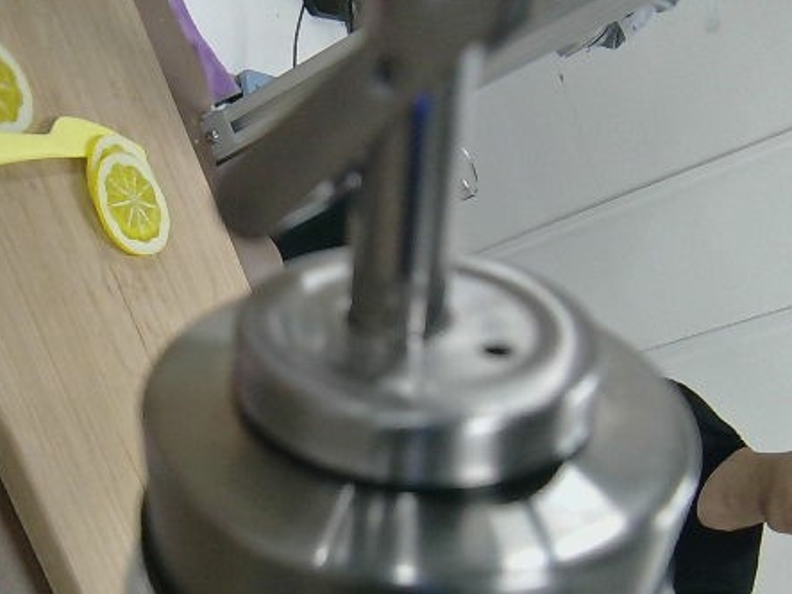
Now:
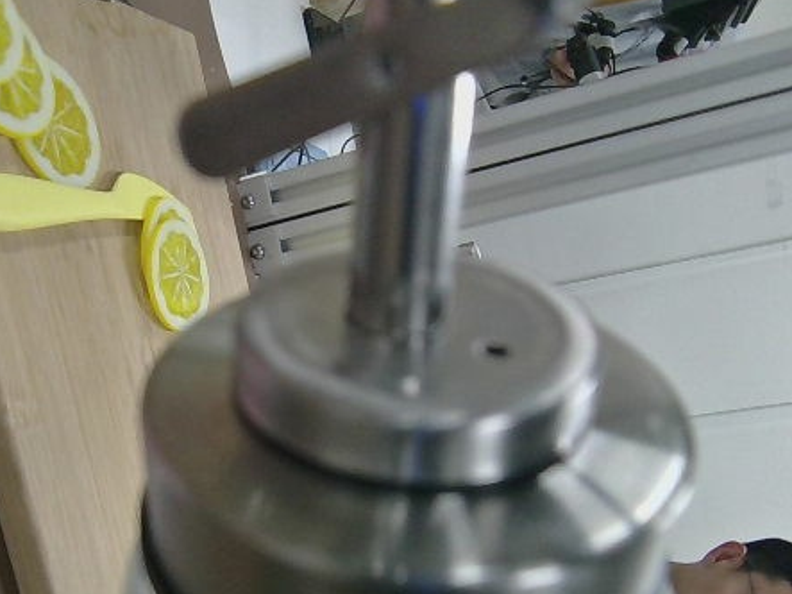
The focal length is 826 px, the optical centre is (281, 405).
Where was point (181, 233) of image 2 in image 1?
[128, 165]
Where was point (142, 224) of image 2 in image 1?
[85, 161]
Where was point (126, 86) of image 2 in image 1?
[56, 41]
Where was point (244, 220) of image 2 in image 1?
[210, 154]
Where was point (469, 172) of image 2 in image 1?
hidden
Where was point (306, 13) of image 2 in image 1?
out of view
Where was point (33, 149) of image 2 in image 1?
out of view
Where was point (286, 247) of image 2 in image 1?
hidden
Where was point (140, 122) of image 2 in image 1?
[76, 72]
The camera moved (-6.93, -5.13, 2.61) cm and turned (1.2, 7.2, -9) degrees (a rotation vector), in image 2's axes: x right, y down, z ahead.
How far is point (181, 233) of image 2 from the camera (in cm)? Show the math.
Match in image 1: (128, 165)
Lens distortion: small
Corrected for the turn = (128, 165) rotated by (-1.2, -7.2, 9) degrees = (59, 147)
Shift in x = 59 − 181 = -122 px
Pixels from centre = 59 − 281 = -222 px
Depth = (focal length × move right − pixels from centre × move ahead) / shift = (826 × (-6.93) − (-222) × 2.61) / (-122) = (-5724.18 − (-579.42)) / (-122) = -5144.76 / (-122) = 42.2 cm
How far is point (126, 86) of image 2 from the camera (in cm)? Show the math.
Match in image 1: (56, 41)
Lens distortion: small
Corrected for the turn = (56, 41) rotated by (-1.2, -7.2, 9) degrees = (5, 8)
Shift in x = 5 − 126 = -121 px
Pixels from centre = 5 − 281 = -276 px
Depth = (focal length × move right − pixels from centre × move ahead) / shift = (826 × (-6.93) − (-276) × 2.61) / (-121) = (-5724.18 − (-720.36)) / (-121) = -5003.82 / (-121) = 41.4 cm
